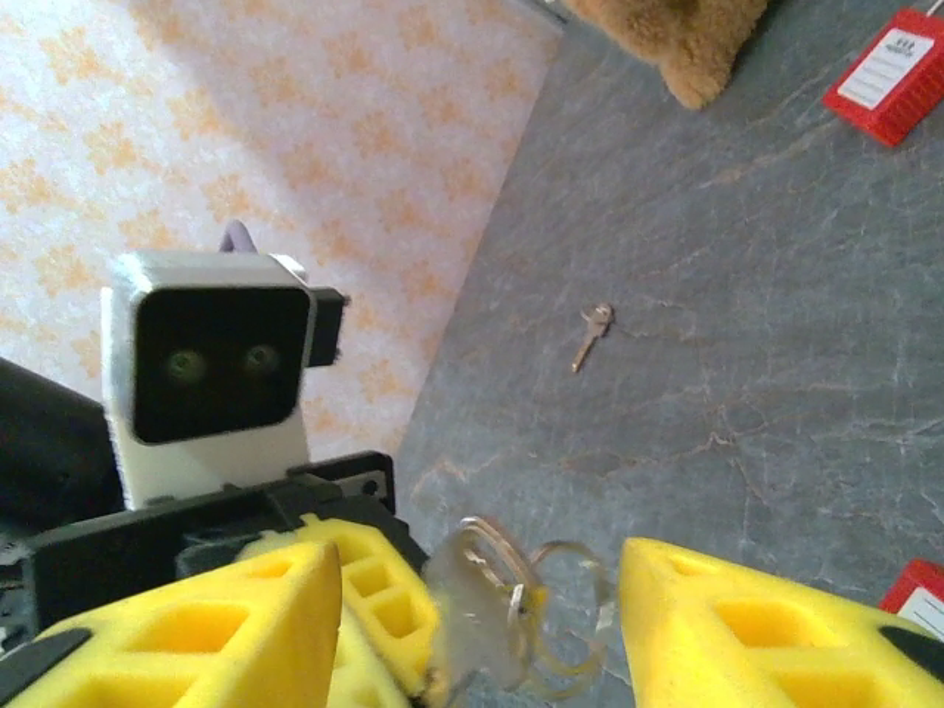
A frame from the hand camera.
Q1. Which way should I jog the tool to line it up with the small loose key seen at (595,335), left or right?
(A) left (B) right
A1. (B)

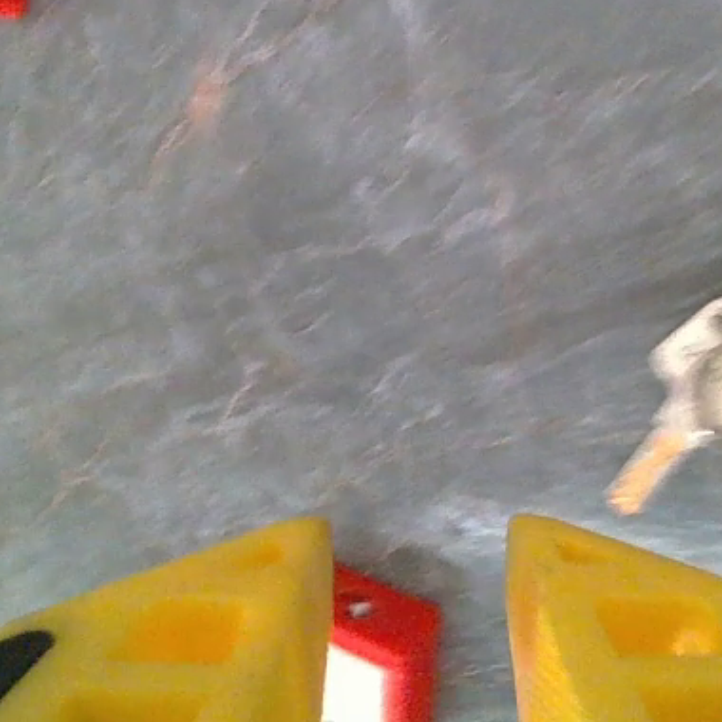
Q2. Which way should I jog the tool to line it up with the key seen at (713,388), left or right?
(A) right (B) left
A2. (A)

